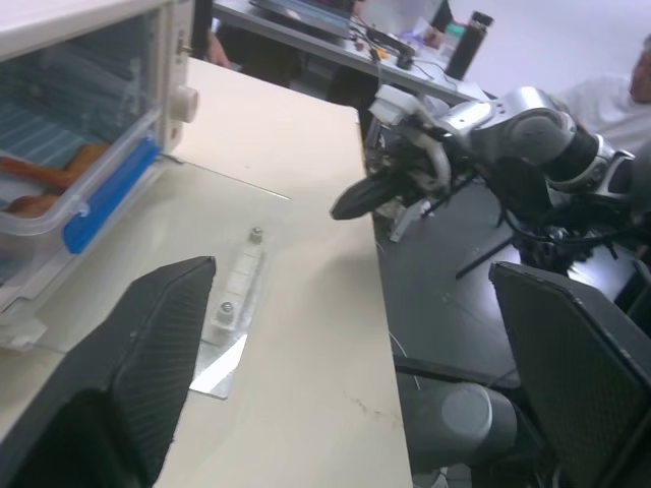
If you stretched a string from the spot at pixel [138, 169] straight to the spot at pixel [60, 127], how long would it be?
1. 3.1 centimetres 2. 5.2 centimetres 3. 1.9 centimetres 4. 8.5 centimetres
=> 4.
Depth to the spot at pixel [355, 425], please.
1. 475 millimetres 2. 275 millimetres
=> 2.
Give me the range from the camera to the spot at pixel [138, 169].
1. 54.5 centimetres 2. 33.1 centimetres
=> 2.
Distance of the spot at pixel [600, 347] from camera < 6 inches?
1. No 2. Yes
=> 2.
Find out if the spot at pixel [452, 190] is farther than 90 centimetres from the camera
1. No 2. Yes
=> 1.
